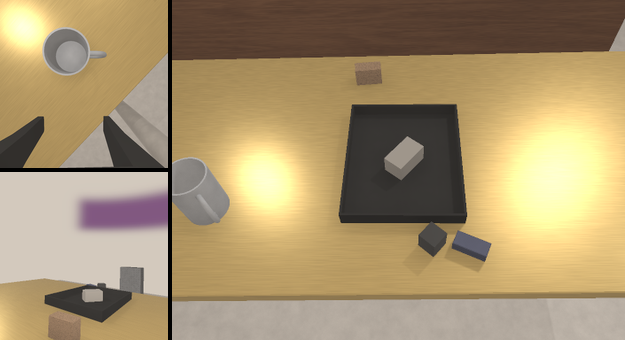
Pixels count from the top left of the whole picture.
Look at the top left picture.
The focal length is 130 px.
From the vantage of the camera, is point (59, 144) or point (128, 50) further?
point (59, 144)

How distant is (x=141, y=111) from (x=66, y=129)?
1.109 m

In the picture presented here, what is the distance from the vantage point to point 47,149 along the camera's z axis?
0.365 meters

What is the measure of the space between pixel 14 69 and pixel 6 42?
2.61 inches

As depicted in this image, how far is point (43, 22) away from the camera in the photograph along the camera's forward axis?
1.070 feet

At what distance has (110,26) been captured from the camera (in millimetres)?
329

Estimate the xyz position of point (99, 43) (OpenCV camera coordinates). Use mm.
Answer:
(39, -99, 333)

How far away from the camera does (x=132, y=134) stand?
130.5 cm

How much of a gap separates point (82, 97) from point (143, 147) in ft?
4.249

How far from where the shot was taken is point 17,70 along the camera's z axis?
1.112 feet

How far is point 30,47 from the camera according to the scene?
333mm

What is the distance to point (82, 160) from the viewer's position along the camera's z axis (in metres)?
1.331

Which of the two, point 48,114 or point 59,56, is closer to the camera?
point 59,56

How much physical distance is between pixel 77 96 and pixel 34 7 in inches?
9.29

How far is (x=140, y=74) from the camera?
34.4 centimetres

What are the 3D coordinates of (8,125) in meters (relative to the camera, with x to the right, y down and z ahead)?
(-0.195, 0.106, 0.355)

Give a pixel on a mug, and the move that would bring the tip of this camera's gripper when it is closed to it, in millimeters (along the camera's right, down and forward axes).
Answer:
(68, 51), offset (-28, -120, 189)
